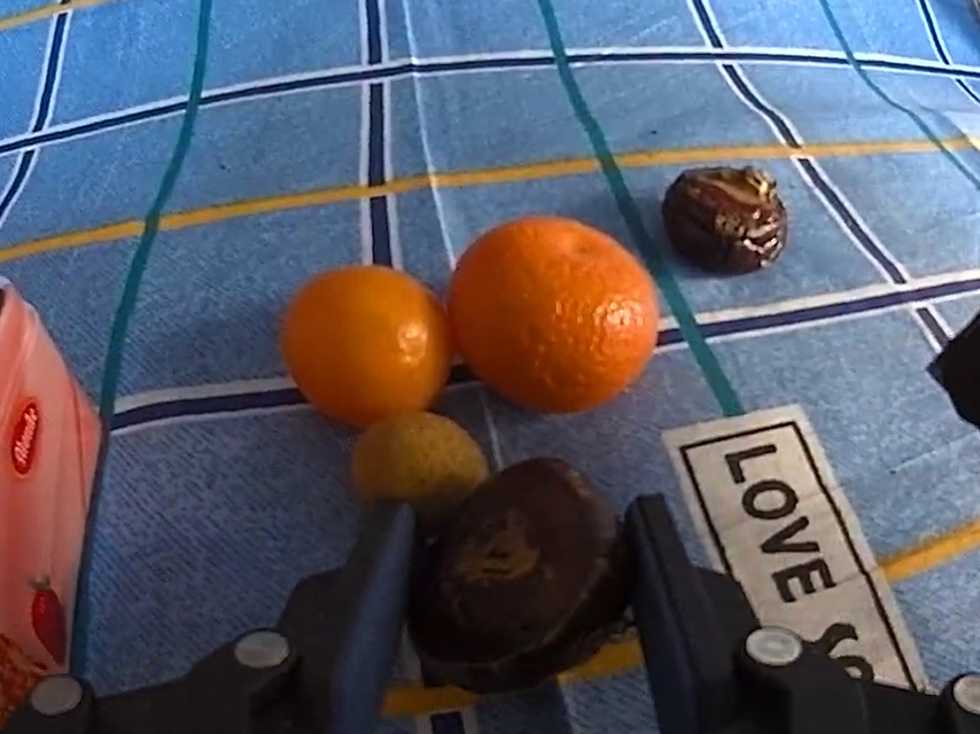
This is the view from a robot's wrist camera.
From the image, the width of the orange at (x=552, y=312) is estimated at 4.6 cm.
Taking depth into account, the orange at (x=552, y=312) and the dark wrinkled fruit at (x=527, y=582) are 5.8 cm apart.
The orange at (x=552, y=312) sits 14.3 cm from the camera.
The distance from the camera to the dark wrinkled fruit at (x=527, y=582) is 10.3 cm.
